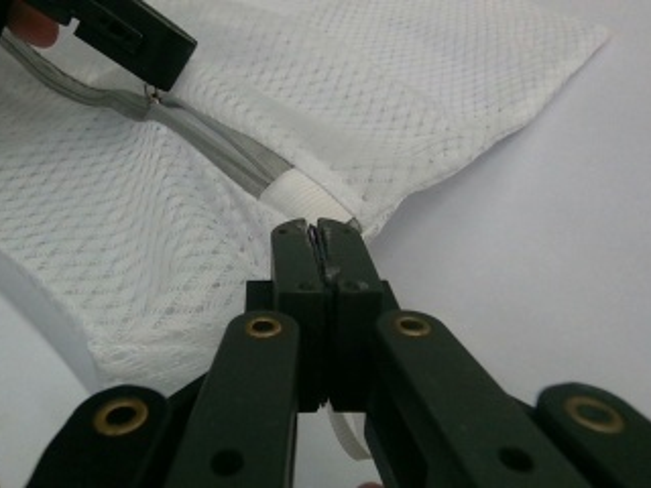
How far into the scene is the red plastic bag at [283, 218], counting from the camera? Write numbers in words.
not found
Where in the image can you see a grey zipper?
[206, 143]
Could you tell me how far apart point [157, 33] and point [354, 468] really are? Write numbers in words.
one hundred sixty-six millimetres
By how much does the camera's distance to point [440, 141] exceed its distance to point [593, 269]? Write numbers in words.
thirty-one millimetres
